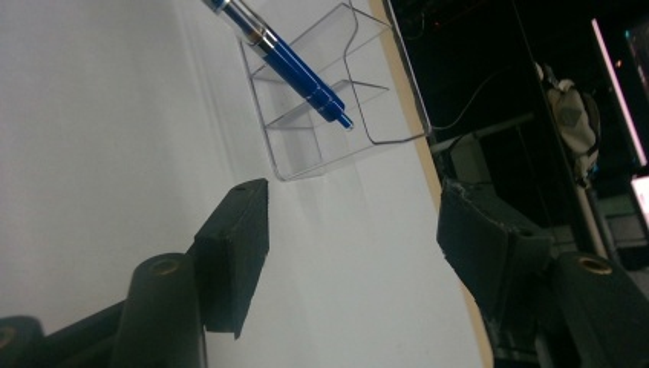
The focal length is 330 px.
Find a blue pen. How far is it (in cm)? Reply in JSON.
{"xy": [247, 22], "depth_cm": 12.9}
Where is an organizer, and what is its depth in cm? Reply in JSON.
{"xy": [311, 146], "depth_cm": 22.6}
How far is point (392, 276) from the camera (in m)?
0.32
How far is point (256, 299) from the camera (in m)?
0.21
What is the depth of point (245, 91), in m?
0.25
